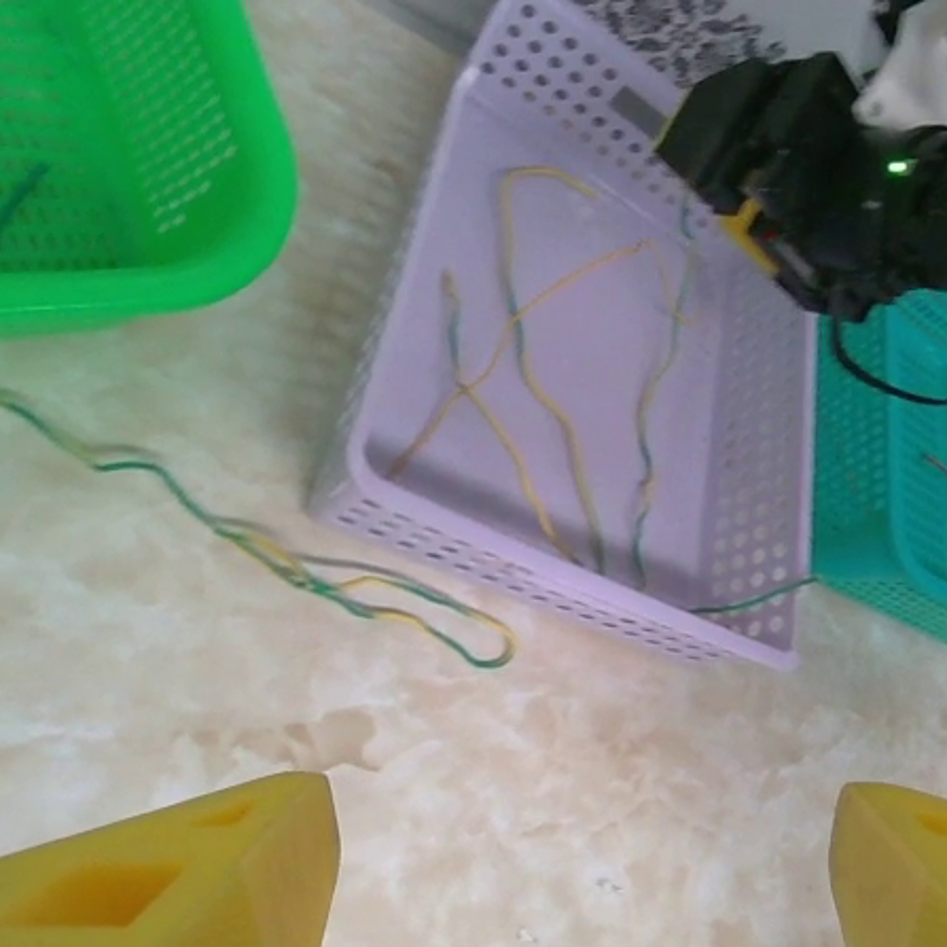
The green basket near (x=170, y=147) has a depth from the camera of 13 in.
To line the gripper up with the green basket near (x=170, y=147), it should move 7 in left and 2 in up.
